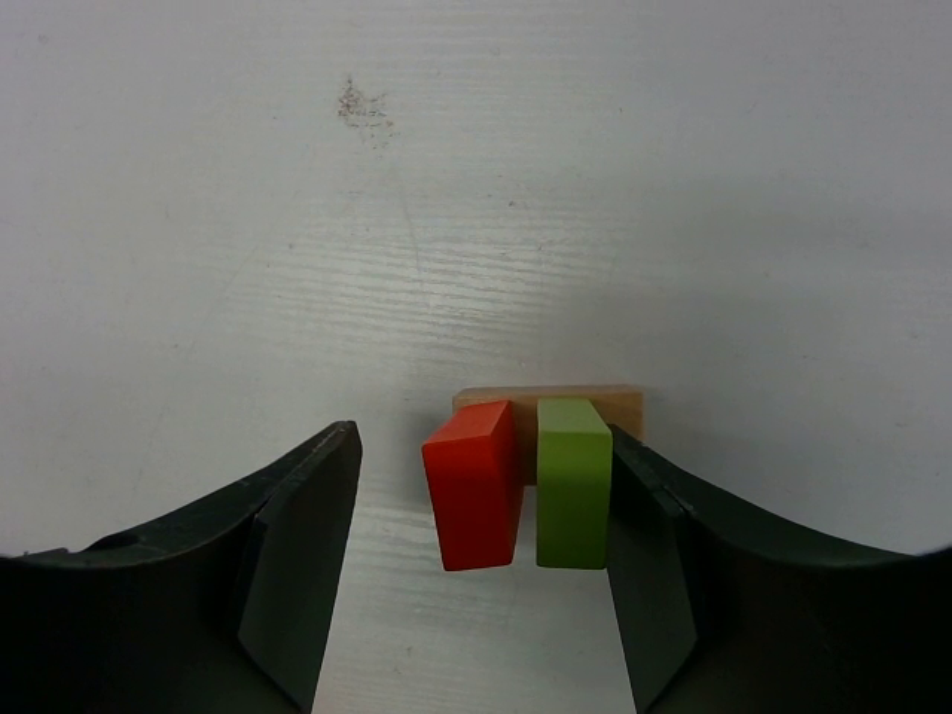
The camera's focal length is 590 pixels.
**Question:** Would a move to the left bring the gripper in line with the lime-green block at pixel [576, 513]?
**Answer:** no

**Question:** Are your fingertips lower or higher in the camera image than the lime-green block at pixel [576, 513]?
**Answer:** higher

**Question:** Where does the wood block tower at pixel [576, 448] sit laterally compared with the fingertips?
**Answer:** 1.9 centimetres right

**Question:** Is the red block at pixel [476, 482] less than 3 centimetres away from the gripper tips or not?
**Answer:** no

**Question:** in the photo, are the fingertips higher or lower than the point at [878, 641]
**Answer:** higher

